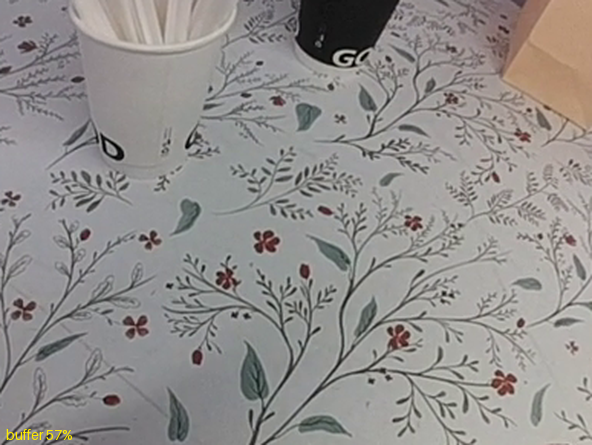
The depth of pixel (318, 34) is 39.1cm.
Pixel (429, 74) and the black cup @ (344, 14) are 13.2cm apart.
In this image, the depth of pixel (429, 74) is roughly 46.3cm.
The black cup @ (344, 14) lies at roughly 36.6cm from the camera.
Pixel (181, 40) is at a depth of 25.3cm.
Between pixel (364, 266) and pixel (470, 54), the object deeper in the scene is pixel (470, 54).
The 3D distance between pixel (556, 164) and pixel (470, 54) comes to 15.7cm.
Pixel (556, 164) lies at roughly 43.3cm from the camera.
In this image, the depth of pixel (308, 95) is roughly 40.1cm.
